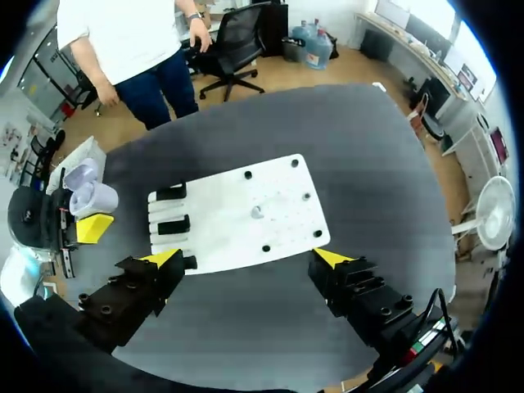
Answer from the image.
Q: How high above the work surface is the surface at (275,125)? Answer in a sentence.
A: Its height is 0.0 cm.
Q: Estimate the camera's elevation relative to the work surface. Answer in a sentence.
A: It's 27.0 cm up.
